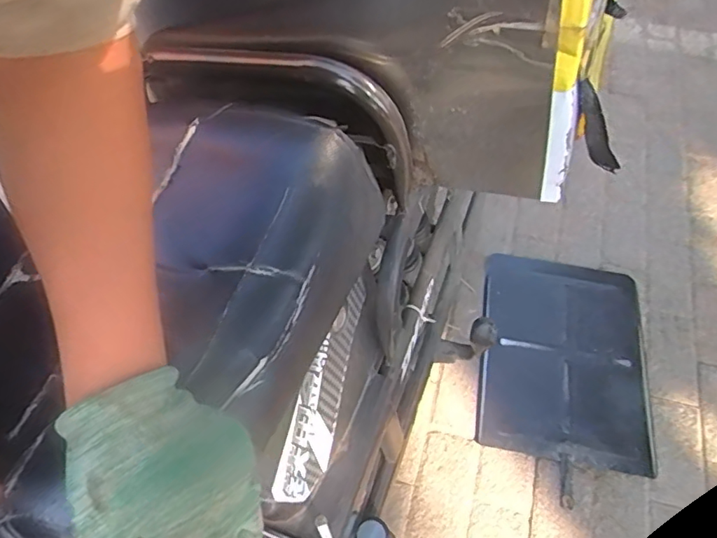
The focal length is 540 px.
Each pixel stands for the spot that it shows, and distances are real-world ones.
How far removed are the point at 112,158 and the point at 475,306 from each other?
0.901m

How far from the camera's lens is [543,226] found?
48.85 inches

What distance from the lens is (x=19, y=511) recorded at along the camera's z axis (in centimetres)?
31.5

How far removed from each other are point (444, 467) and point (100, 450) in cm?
78.9

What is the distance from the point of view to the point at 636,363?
103.6cm

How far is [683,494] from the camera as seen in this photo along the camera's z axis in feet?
2.975

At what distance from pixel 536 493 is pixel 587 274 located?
47.0cm

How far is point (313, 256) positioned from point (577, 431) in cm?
76.6

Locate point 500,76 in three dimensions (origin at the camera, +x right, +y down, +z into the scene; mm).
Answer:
(114, -155, 433)

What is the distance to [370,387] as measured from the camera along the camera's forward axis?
0.607 m

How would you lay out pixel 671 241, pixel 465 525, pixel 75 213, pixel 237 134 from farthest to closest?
pixel 671 241 → pixel 465 525 → pixel 237 134 → pixel 75 213

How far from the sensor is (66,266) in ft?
0.944

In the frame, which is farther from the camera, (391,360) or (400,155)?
(391,360)

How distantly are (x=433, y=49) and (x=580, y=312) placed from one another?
2.630 feet

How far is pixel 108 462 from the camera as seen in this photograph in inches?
10.55

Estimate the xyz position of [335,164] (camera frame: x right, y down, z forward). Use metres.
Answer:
(-0.019, -0.087, 0.444)

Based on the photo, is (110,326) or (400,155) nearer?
(110,326)

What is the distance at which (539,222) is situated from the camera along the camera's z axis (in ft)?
4.082

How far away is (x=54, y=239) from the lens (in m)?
0.286

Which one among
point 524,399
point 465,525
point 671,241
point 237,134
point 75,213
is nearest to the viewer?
point 75,213

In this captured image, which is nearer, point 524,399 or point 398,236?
point 398,236

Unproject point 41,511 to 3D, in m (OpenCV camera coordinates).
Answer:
(-0.185, 0.142, 0.314)

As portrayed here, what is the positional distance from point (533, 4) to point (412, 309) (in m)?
0.374
